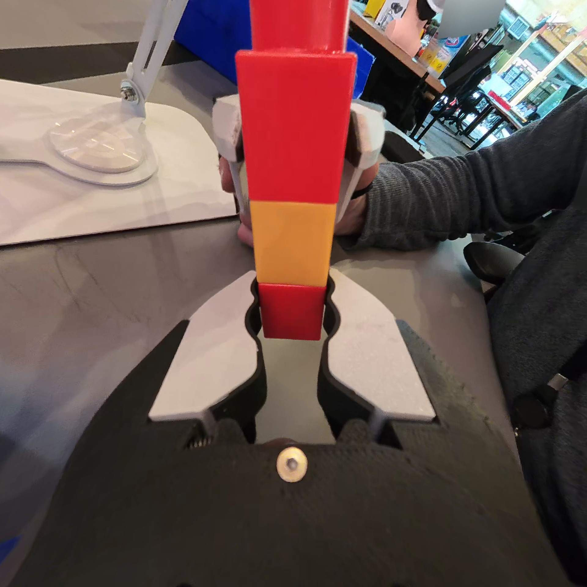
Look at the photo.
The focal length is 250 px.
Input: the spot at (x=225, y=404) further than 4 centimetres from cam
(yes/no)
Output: yes
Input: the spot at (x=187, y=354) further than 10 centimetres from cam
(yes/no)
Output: no
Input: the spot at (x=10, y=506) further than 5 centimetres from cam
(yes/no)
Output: yes
